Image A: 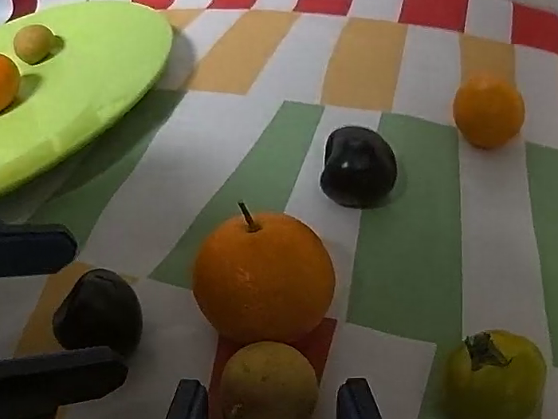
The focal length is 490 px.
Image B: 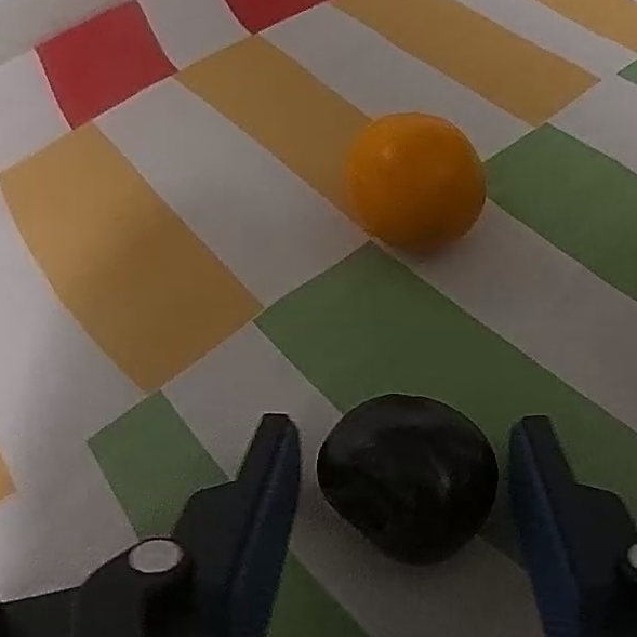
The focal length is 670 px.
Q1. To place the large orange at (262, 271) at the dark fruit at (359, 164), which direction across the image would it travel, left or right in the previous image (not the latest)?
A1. right

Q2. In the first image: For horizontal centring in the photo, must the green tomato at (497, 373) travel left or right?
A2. left

